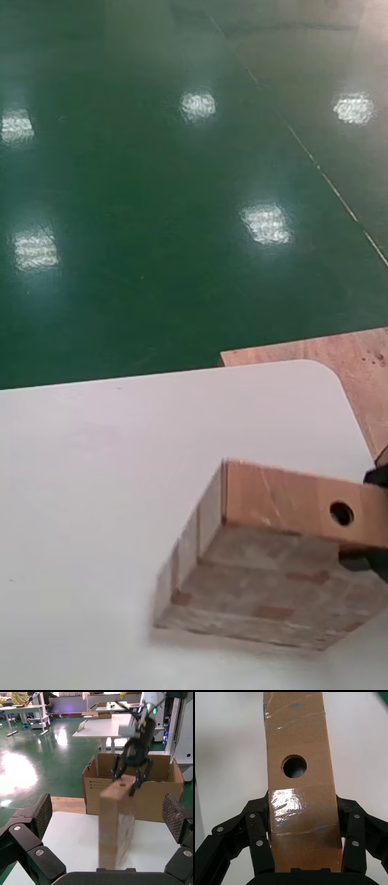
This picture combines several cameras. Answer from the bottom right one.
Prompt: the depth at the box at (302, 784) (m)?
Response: Around 0.134 metres

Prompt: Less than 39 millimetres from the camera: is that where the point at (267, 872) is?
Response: No

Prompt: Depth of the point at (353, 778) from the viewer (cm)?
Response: Around 45.0 centimetres

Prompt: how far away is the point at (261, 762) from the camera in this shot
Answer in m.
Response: Around 0.487 metres

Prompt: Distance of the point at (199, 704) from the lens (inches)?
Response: Around 23.7 inches

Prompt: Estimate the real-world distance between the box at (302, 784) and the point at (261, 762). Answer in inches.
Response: Around 14.6 inches

